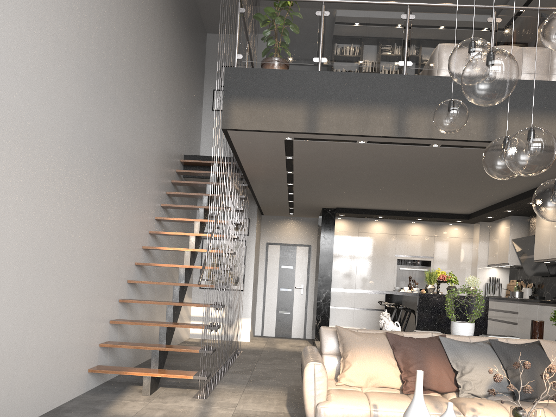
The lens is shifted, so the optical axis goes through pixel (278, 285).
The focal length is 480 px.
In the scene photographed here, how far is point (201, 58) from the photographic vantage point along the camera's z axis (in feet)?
29.3

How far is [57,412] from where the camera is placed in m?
3.94

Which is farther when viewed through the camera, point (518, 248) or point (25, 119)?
point (518, 248)

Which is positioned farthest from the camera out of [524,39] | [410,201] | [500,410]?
[410,201]

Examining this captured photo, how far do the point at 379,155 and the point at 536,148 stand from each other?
3084 millimetres

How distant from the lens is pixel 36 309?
3.67m

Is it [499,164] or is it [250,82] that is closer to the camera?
[499,164]

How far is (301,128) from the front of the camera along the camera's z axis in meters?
4.60

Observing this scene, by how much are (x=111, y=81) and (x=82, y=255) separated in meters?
1.86

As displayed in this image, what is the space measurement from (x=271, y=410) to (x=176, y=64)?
555 centimetres

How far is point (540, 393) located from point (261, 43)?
403 centimetres

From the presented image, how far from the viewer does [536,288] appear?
789 cm

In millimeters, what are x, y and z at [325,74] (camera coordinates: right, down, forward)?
(459, -2046, 4591)

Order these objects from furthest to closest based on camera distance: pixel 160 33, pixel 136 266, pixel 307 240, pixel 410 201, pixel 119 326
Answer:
pixel 307 240, pixel 410 201, pixel 160 33, pixel 136 266, pixel 119 326

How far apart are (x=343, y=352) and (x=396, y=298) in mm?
4663

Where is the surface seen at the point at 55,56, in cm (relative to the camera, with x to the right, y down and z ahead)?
(-175, -180, 373)

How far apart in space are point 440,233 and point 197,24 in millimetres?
5910

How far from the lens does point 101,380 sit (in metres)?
5.04

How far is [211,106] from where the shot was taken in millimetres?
9260

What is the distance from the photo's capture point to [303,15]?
4677 millimetres

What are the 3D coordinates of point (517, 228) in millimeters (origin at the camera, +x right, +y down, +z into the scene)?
(4054, -976, 8055)

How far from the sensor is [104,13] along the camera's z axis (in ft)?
15.0

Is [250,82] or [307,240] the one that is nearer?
[250,82]
